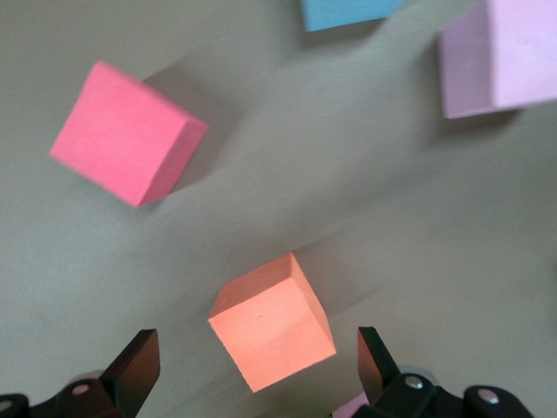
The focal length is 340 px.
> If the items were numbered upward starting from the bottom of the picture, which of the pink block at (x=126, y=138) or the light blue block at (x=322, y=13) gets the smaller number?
the pink block
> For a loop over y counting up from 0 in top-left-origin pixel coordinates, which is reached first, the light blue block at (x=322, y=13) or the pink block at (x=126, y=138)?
the light blue block
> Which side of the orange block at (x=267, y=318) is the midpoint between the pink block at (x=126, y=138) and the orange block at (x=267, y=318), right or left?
left
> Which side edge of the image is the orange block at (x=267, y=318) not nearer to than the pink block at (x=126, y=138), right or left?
left
